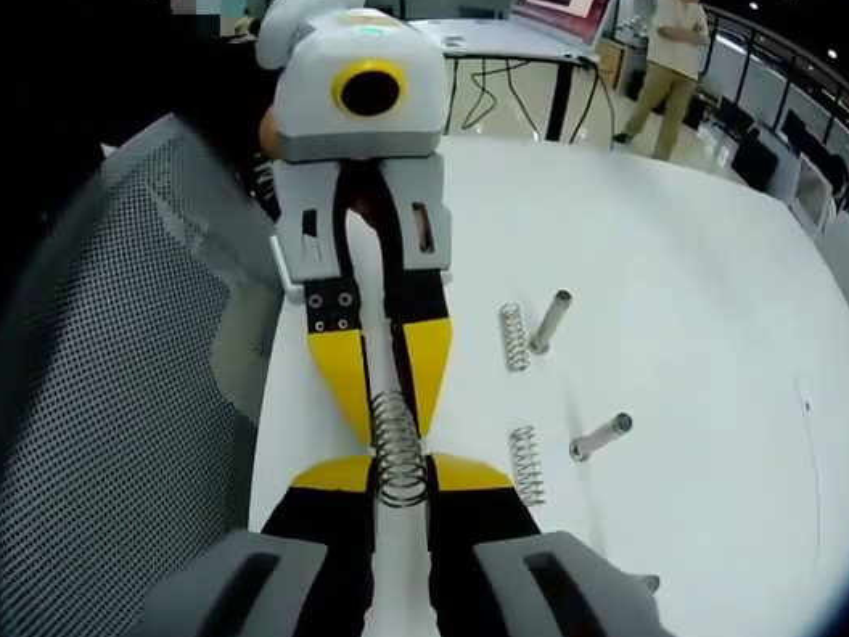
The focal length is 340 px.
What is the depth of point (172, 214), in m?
0.204
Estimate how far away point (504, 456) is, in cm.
19.4
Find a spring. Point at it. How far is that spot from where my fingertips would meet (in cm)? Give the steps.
Where the fingertips would meet: at (397, 463), depth ≈ 12.5 cm
Spring: at (397, 441), depth ≈ 12.2 cm
Forward = object depth - fingertip depth = 12.2 - 12.5 = -0.3 cm
Right of the fingertips ≈ 0.0 cm
Down from the fingertips ≈ -1.1 cm
Straight-line distance = √(forward² + right² + down²) = √((-0.3)² + 0.0² + (-1.1)²) = 1.1 cm
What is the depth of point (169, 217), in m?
0.202
